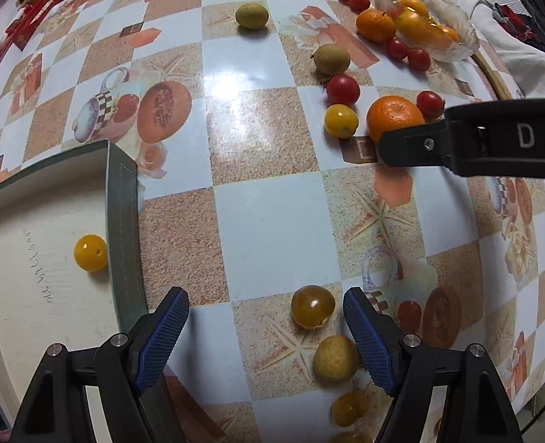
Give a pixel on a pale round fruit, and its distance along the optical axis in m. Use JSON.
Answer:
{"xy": [335, 358], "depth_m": 0.109}

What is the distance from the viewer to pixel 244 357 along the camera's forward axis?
126 millimetres

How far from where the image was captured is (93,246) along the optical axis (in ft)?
0.362

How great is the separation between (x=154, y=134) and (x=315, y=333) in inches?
6.35

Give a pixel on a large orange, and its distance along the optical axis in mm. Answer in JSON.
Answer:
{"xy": [393, 116], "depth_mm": 124}

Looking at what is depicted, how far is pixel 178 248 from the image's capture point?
0.439 ft

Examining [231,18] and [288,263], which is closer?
[288,263]

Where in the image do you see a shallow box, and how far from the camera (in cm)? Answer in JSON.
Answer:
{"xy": [122, 227], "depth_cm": 11.4}

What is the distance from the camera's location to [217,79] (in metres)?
0.153

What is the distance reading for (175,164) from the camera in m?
0.141

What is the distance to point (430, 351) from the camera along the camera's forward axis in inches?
2.52

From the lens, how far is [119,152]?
117 mm

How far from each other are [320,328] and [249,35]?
8.81 inches

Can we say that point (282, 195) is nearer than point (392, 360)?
No

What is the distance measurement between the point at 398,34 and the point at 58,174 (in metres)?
0.304

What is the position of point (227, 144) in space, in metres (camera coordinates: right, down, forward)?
(-0.027, -0.048, 0.145)

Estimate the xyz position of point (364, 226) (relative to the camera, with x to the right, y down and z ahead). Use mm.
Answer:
(56, 3, 141)

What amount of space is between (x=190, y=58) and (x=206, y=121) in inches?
2.63

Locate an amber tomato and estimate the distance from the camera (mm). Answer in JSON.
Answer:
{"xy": [312, 306], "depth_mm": 115}

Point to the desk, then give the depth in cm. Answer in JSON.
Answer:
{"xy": [275, 231], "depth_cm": 13.8}

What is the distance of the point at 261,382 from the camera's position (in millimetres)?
123

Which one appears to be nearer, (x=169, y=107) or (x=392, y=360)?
(x=392, y=360)
